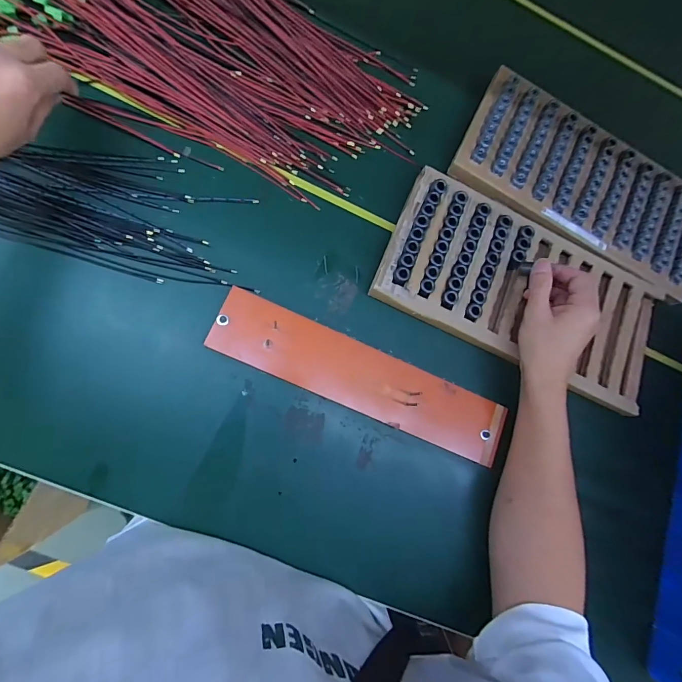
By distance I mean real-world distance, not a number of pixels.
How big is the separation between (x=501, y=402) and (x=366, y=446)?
16.9 cm

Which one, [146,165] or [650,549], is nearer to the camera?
[146,165]

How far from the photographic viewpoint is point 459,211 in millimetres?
459

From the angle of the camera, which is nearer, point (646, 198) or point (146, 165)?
point (146, 165)

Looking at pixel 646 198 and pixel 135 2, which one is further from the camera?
pixel 646 198

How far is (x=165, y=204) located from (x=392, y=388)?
32.6 cm

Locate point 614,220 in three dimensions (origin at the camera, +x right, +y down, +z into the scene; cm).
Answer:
(36.8, -16.3, 51.6)

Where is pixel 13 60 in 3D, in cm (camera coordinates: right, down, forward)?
(-26.2, -22.4, 29.8)

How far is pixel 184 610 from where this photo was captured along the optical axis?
0.229 metres

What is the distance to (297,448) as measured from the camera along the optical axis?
417 mm

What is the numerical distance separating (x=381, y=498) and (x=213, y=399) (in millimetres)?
214

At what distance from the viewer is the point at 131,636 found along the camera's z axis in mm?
204

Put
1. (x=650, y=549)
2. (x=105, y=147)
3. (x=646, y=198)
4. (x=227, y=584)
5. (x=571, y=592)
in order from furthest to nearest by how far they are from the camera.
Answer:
(x=646, y=198) > (x=650, y=549) > (x=105, y=147) > (x=571, y=592) > (x=227, y=584)

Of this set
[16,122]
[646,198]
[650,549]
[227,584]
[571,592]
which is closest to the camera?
[227,584]

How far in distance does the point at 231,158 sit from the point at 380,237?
0.652ft

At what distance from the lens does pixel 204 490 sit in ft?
1.244

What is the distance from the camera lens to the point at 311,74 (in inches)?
18.44

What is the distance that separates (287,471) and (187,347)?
0.171m

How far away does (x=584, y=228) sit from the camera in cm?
50.4

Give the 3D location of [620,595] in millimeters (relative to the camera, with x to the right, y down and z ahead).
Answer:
(346, 315, 487)

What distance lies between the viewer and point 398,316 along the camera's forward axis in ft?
1.472

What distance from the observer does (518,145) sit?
497mm

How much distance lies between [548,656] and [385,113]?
1.922ft
